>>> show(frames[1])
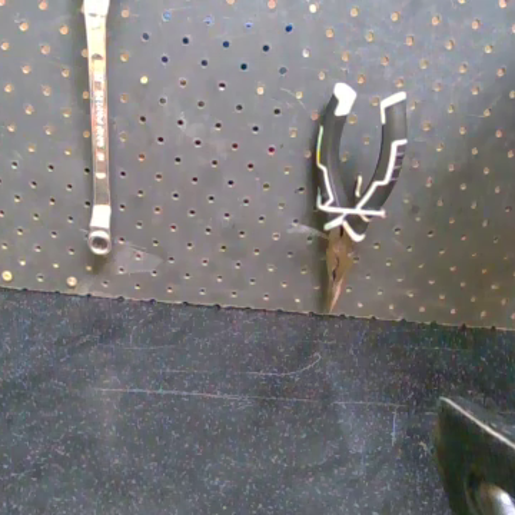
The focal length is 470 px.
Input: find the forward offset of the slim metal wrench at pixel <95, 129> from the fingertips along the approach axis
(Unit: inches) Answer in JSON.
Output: {"result_in": 9.5}
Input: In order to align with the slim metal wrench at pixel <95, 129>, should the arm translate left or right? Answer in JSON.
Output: {"result": "left"}
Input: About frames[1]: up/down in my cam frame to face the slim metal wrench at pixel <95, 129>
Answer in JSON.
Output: {"result": "up"}
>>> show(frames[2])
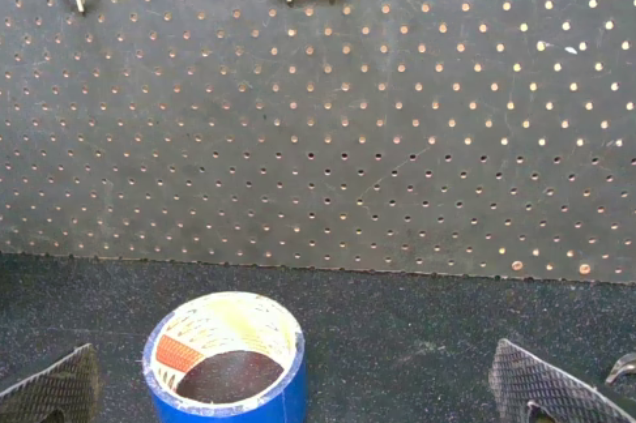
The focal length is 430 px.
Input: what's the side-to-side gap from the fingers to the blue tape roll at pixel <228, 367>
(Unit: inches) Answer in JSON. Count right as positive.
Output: {"right_in": -1.9}
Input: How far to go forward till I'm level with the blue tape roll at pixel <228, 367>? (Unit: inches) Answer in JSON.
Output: {"result_in": 5.1}
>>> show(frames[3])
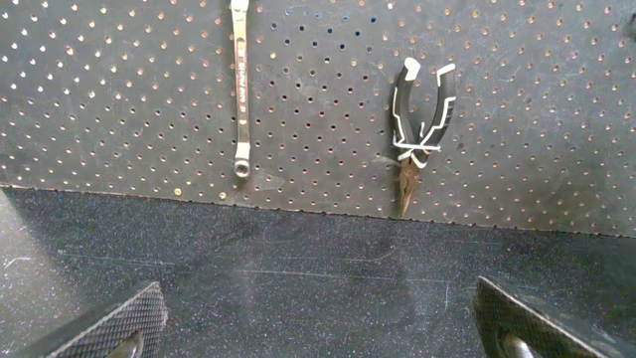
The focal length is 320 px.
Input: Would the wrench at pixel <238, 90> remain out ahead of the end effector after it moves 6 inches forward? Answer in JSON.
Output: {"result": true}
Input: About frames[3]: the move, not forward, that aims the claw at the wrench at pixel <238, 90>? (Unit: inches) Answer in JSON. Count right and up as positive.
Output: {"right_in": -3.4, "up_in": 0.5}
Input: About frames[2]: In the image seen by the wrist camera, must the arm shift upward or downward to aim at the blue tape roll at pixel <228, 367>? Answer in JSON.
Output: {"result": "down"}
